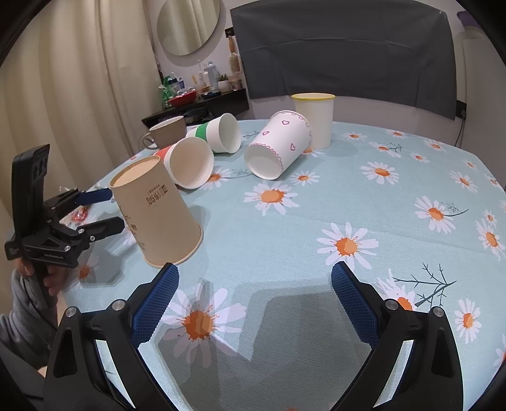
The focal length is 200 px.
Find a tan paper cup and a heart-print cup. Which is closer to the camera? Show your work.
Tan paper cup: pixel (167, 234), depth ≈ 15.2 cm
Heart-print cup: pixel (285, 136), depth ≈ 22.6 cm
Depths: 15.2 < 22.6
Answer: tan paper cup
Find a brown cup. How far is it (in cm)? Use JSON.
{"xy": [171, 130], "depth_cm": 42.1}
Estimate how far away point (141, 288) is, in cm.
7.8
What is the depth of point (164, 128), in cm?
41.0
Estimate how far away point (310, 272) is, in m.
0.139
